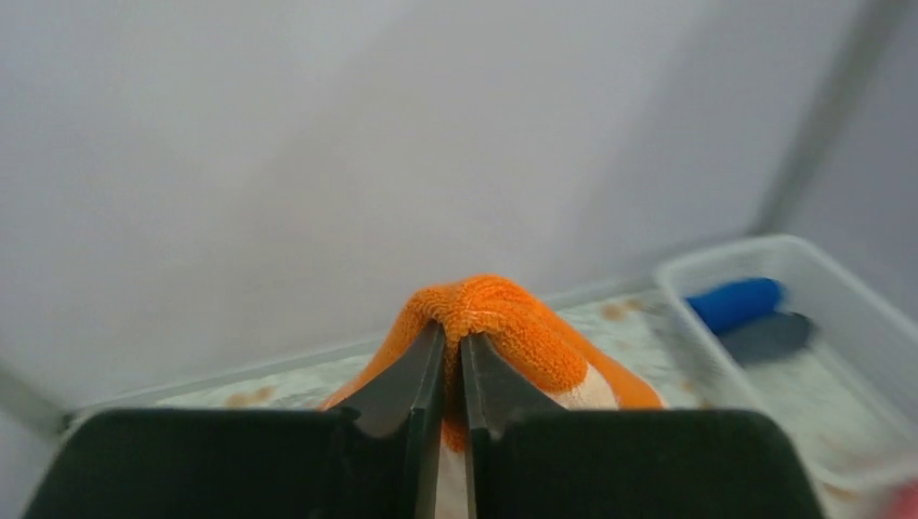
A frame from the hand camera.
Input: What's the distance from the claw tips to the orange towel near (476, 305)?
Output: 2.3 cm
